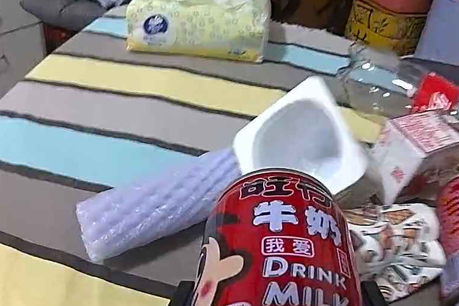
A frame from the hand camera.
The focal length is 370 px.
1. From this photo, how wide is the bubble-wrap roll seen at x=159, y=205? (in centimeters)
Approx. 3.0 cm
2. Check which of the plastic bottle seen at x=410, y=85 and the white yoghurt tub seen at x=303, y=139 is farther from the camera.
The plastic bottle
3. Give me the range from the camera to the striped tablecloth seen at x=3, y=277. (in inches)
Approx. 5.7 in
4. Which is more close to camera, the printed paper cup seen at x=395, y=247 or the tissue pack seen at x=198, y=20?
The printed paper cup
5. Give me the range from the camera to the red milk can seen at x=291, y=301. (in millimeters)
Approx. 82 mm
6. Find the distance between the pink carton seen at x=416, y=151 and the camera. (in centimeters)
Approx. 20.2 cm
